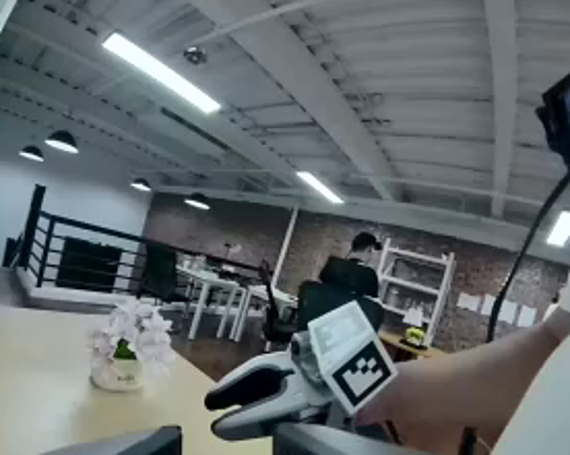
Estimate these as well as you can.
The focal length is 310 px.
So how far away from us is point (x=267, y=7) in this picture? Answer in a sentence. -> From the viewpoint of this photo, point (x=267, y=7) is 7.1 ft away.
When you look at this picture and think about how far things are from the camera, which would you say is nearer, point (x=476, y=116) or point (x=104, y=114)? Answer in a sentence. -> Of point (x=476, y=116) and point (x=104, y=114), nearest the camera position is point (x=476, y=116).
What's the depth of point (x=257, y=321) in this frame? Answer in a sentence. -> In this image, the depth of point (x=257, y=321) is roughly 14.2 ft.
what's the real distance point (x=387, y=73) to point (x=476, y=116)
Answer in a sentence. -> The estimated distance from point (x=476, y=116) to point (x=387, y=73) is 3.3 ft.
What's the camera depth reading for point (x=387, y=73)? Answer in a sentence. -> From the lens, point (x=387, y=73) is about 9.2 ft away.
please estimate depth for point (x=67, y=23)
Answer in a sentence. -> As far as I can tell, point (x=67, y=23) is 8.0 ft from the camera.
